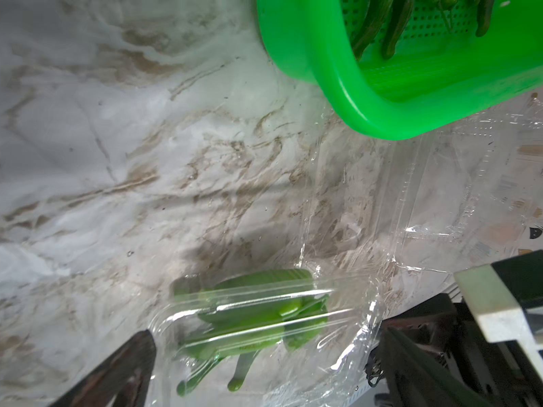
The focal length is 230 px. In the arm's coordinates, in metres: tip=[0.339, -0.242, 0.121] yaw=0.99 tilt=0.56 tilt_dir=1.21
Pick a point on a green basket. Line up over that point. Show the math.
Green basket: at (463, 86)
Spot straight below the gripper: (198, 237)
Offset right in the picture ≈ 0.146 m
Offset up in the picture ≈ 0.098 m
Picture right, in the arm's axes = (cos(yaw), sin(yaw)) = (cos(0.99), sin(0.99)) = (0.549, 0.836)
Picture up, in the arm's axes = (-sin(yaw), cos(yaw)) = (-0.836, 0.549)
Move = offset right * picture right + offset up * picture up = 0.146 * (0.549, 0.836) + 0.098 * (-0.836, 0.549) = (-0.002, 0.176) m
Target = tip + move = (0.339, -0.242) + (-0.002, 0.176) = (0.337, -0.066) m
Length of the move = sqrt((-0.002)^2 + 0.176^2) = 0.176 m
Lined up before moving (within 0.02 m)? 0.176 >= 0.02, so no
